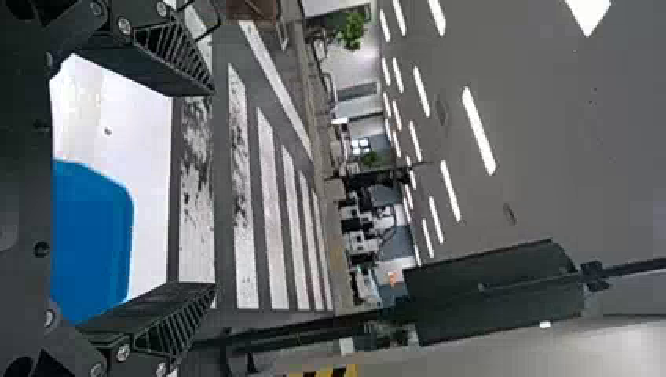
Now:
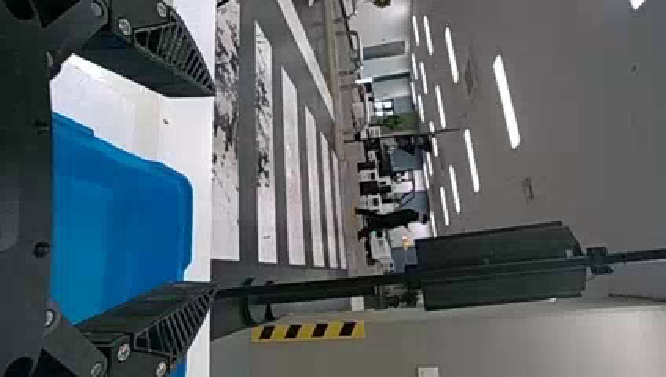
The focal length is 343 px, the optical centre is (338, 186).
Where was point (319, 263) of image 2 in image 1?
[304, 305]
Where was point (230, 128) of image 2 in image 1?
[203, 166]
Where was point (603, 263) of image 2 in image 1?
[600, 278]
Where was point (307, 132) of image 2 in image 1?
[284, 171]
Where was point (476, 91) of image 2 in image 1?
[449, 124]
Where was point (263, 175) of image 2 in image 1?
[240, 214]
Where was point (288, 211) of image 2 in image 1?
[268, 251]
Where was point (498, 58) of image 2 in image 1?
[466, 92]
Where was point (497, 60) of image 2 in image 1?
[465, 93]
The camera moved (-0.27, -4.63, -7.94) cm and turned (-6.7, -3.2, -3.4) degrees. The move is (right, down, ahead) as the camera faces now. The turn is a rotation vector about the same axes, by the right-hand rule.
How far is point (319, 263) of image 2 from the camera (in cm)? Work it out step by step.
In image 1: (304, 305)
Lens distortion: small
Corrected for the turn = (304, 305) rotated by (6.7, 3.2, 3.4) degrees = (318, 260)
Parallax in y = 260 − 263 = -3 px, too small to triangulate
Estimated depth ≈ 447.3 cm
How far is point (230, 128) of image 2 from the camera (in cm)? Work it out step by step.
In image 1: (203, 166)
Lens distortion: small
Corrected for the turn = (203, 166) rotated by (6.7, 3.2, 3.4) degrees = (225, 119)
Parallax in y = 119 − 128 = -9 px, too small to triangulate
Estimated depth ≈ 242.0 cm
